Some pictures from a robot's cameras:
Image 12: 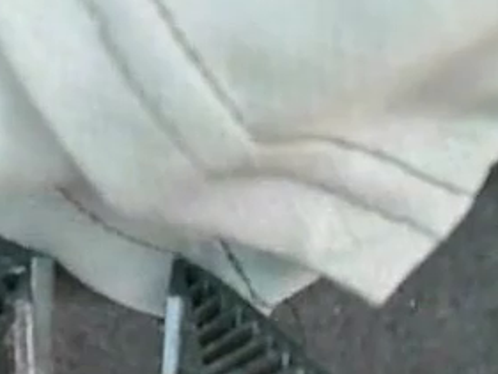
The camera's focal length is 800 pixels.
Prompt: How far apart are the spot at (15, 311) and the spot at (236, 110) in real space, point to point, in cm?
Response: 4.5 cm

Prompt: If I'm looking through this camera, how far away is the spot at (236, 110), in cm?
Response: 10.5 cm

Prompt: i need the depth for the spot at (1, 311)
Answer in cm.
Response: 11.4 cm

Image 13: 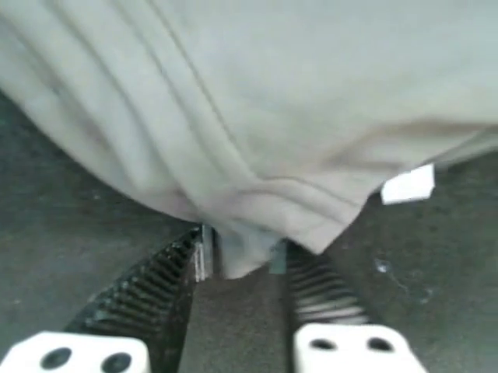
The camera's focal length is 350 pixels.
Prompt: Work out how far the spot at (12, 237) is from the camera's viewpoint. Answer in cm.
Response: 14.3 cm

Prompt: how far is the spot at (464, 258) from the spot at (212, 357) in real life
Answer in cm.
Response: 11.0 cm

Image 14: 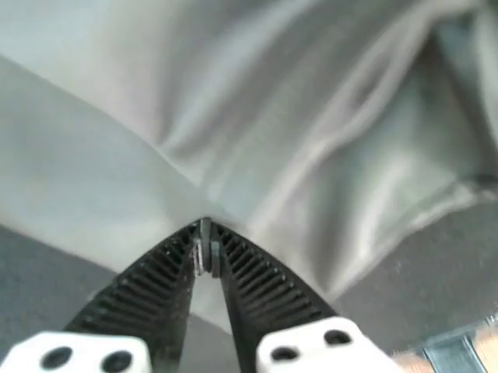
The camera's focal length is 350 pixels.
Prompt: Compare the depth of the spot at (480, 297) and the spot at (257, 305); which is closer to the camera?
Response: the spot at (257, 305)

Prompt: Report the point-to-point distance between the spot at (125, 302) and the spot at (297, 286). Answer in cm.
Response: 4.8 cm

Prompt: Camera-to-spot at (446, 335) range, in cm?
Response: 19.5 cm

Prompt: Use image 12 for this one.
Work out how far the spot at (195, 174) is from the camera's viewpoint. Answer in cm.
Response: 11.1 cm

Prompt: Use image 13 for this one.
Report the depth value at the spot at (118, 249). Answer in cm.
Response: 14.4 cm

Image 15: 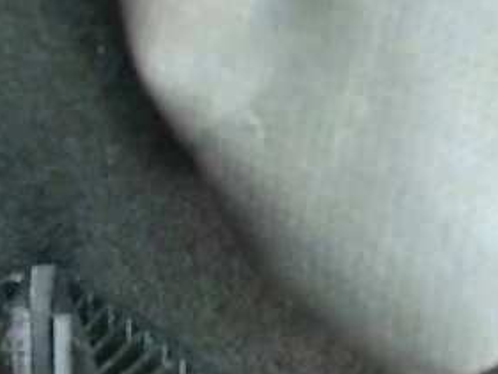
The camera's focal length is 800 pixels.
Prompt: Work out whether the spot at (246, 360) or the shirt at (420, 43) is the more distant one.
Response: the spot at (246, 360)

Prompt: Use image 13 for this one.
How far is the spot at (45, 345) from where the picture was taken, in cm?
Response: 9.2 cm

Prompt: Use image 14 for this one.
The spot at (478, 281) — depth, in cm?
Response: 17.0 cm

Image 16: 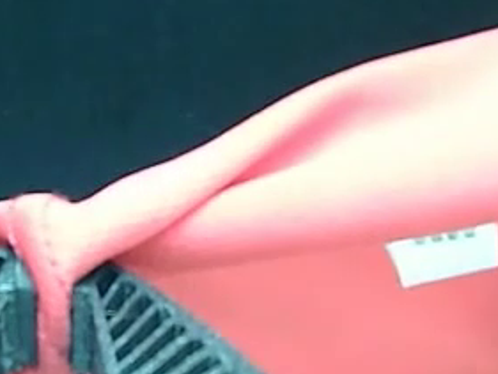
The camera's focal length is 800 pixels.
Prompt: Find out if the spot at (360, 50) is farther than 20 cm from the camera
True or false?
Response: true

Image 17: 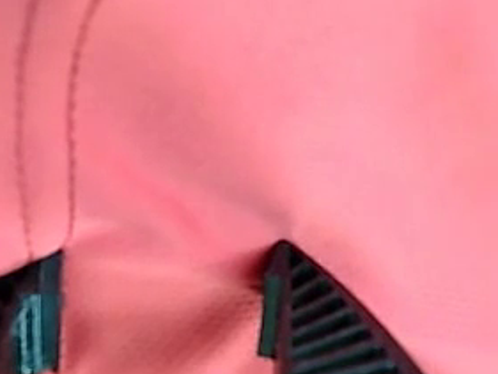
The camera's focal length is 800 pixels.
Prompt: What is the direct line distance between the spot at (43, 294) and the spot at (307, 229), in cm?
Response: 4.7 cm

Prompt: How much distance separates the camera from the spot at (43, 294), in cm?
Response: 12.0 cm

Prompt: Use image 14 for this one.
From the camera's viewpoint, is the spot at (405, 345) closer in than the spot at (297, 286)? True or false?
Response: false

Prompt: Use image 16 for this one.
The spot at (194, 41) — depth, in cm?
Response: 29.1 cm

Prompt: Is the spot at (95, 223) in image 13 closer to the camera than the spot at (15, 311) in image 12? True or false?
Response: false

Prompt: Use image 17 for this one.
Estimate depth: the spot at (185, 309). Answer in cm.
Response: 14.1 cm

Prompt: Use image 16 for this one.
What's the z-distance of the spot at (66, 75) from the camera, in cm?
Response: 29.1 cm

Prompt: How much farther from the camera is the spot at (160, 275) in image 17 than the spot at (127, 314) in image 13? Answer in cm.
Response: 2.9 cm

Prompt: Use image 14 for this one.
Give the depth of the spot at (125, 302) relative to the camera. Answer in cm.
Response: 9.5 cm

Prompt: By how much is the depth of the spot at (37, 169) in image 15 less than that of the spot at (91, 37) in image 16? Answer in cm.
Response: 13.9 cm

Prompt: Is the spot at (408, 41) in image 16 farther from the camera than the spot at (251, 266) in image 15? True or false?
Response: true

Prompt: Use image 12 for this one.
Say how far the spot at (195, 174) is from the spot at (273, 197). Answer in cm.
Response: 1.3 cm

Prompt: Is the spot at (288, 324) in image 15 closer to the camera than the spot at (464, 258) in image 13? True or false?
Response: false

